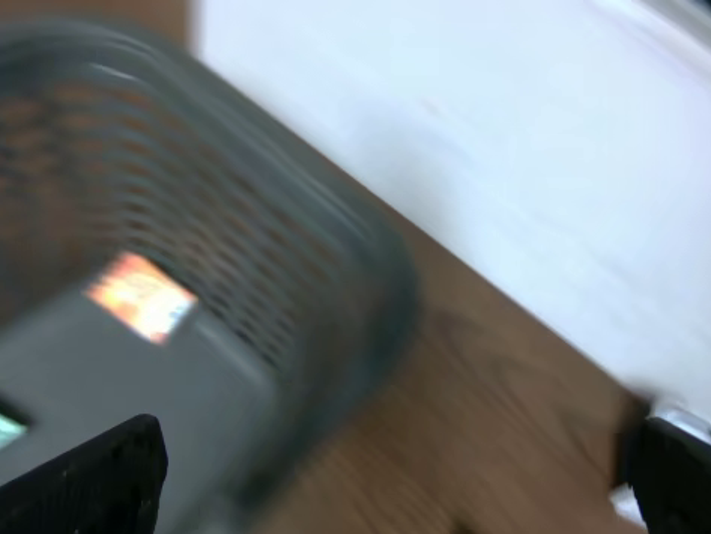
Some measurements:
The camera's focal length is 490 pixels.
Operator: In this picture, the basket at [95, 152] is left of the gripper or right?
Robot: Left
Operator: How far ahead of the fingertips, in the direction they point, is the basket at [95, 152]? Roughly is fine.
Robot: 12 inches
